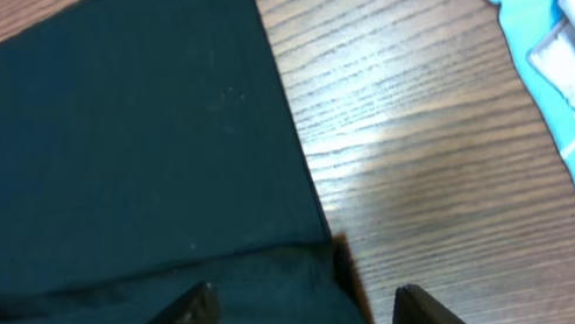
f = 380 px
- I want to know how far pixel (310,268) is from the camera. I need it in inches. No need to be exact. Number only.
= 10
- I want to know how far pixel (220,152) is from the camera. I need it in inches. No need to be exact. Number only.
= 10
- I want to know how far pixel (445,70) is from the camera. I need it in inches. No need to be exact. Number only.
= 9
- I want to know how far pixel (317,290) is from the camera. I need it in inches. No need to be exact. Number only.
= 10
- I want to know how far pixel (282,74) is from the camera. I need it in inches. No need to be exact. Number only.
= 10
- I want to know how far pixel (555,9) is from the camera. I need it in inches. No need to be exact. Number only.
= 8
